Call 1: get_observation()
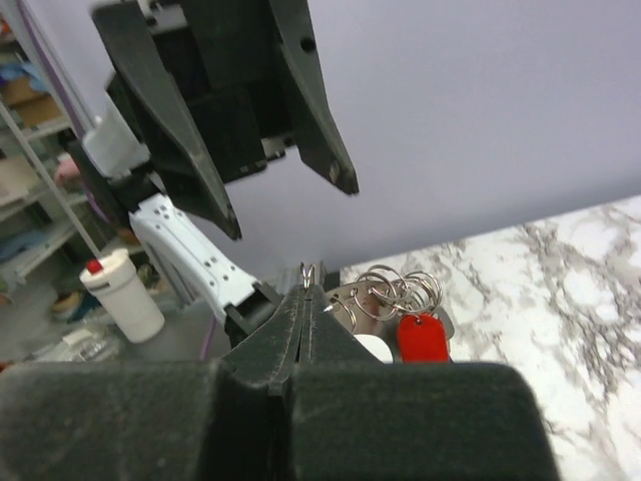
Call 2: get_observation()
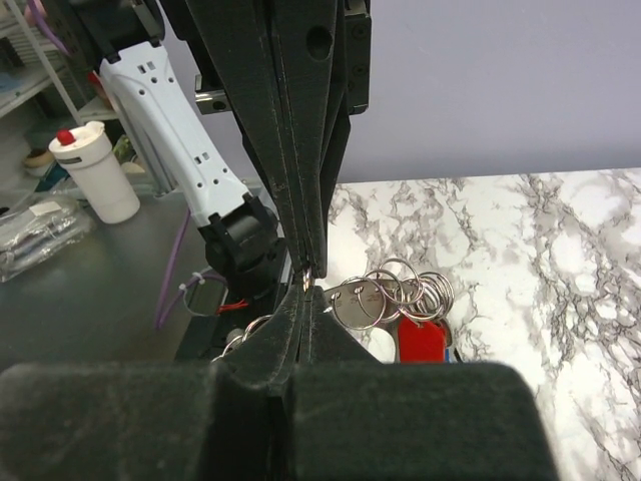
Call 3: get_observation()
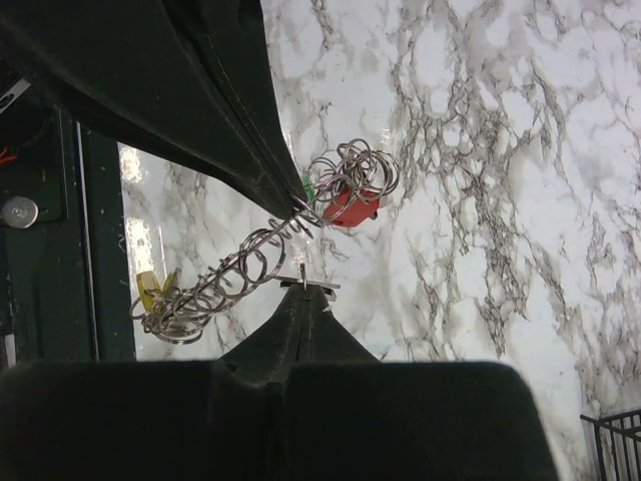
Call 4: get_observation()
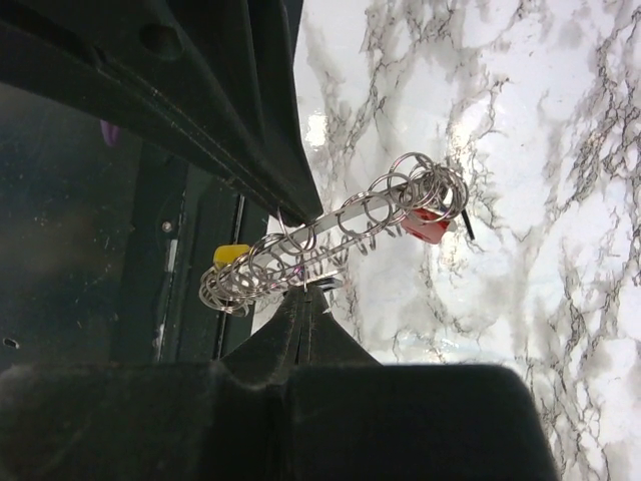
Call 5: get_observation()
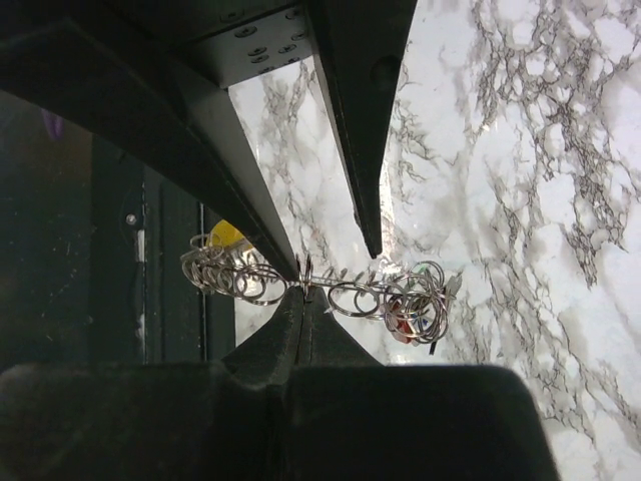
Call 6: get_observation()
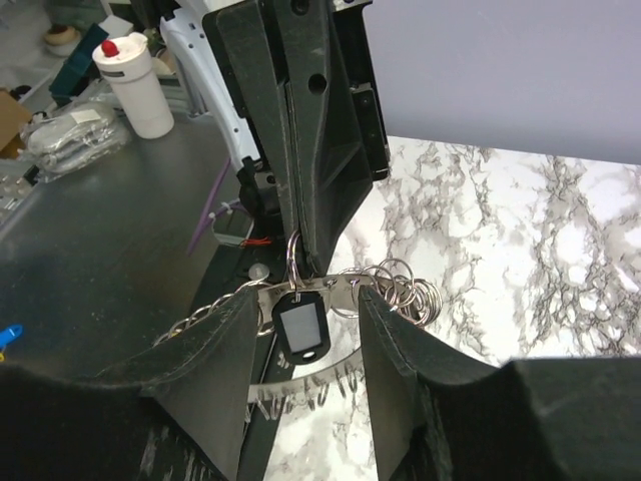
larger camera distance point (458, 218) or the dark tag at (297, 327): Point (458, 218)
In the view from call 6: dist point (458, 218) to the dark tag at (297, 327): 50 centimetres
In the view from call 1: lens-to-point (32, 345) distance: 222 centimetres
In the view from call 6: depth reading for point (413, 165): 68 centimetres
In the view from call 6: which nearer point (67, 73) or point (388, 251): Point (388, 251)
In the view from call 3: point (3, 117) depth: 35 centimetres
